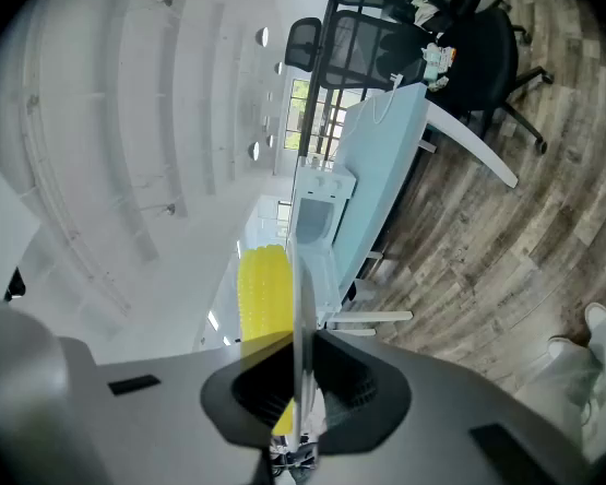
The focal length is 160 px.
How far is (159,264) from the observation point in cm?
269.1

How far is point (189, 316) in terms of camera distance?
2185 mm

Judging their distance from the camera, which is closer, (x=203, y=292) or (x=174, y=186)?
(x=203, y=292)

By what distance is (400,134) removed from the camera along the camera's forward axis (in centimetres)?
38.4

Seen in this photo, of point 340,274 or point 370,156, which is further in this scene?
point 340,274

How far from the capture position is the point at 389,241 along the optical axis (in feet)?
5.112

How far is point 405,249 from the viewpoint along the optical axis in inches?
51.22

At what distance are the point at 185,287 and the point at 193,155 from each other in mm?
3133

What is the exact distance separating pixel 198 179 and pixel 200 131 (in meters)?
1.228

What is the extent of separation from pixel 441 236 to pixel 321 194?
3.020 feet

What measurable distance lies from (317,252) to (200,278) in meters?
2.785

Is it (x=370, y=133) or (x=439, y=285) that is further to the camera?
(x=439, y=285)

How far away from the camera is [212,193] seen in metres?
4.634

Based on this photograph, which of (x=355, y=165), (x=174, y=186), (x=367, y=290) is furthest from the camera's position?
(x=174, y=186)

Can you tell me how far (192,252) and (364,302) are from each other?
3.357m

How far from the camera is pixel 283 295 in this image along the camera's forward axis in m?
0.106

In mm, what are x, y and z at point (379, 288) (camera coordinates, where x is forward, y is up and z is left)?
(1602, -487, -807)

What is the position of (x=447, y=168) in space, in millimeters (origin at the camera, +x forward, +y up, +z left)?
(908, 552, -1031)

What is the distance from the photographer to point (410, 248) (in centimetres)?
124.8

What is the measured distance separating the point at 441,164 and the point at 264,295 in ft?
4.923

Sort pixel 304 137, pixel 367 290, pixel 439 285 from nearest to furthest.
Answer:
pixel 439 285
pixel 304 137
pixel 367 290

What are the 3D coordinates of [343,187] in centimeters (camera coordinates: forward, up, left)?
(66.4, 23.2, -16.7)

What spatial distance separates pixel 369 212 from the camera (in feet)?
1.783
